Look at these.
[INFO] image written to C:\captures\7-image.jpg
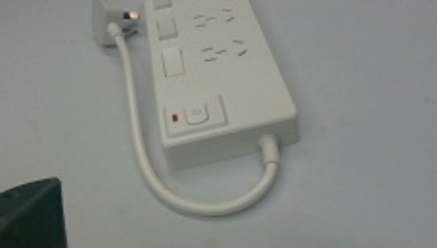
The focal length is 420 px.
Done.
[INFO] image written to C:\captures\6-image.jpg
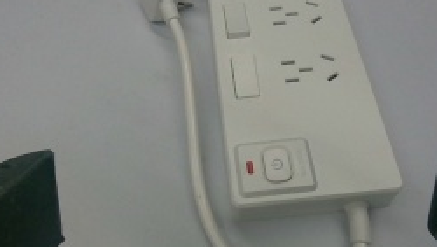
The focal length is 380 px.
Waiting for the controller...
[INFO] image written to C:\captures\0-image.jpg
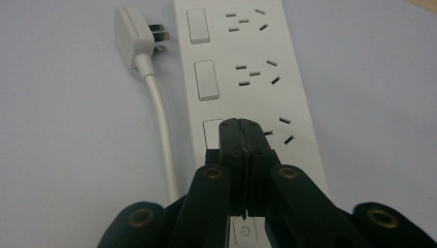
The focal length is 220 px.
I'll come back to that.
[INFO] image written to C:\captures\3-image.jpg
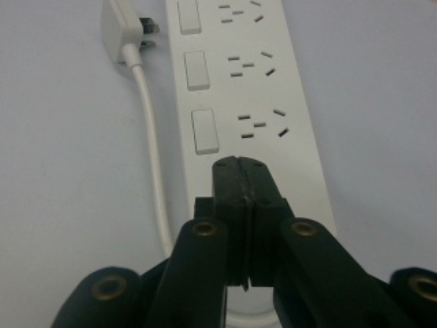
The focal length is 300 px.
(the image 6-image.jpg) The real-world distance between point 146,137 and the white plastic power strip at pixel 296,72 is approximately 3.9 in.
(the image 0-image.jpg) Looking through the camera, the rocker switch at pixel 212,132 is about 6.0 in away.
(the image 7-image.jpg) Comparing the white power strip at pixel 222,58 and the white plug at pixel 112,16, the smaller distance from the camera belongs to the white power strip.
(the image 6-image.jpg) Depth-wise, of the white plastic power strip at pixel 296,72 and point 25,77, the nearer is the white plastic power strip at pixel 296,72.
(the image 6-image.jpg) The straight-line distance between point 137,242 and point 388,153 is 5.5 in.
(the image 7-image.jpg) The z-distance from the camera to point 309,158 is 10.2 in.
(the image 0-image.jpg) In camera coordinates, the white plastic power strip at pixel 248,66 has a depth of 6.4 in.
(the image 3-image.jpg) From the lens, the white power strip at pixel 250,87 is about 7.7 in away.
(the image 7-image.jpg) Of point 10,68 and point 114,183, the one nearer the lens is point 114,183.
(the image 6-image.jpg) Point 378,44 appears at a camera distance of 10.2 in.
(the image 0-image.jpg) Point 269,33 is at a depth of 6.6 in.
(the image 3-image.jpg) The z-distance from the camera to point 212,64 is 7.9 in.
